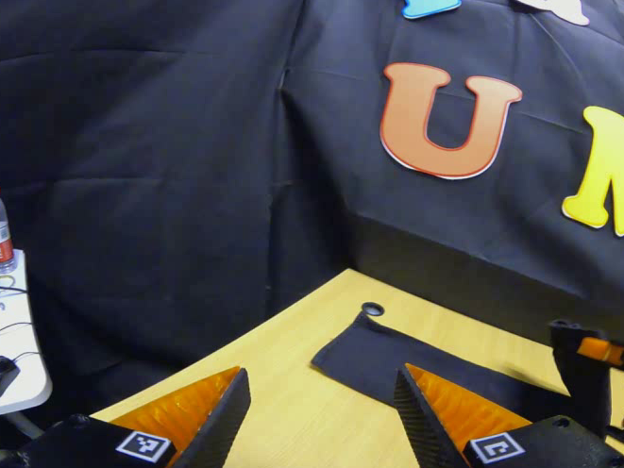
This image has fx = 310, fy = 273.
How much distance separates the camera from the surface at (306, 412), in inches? 7.5 in
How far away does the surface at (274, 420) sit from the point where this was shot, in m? 0.179 m
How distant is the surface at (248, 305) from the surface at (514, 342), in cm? 39.2 cm
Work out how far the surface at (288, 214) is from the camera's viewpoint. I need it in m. 0.447 m
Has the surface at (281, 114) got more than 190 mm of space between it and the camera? Yes
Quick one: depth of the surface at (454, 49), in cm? 28.3 cm
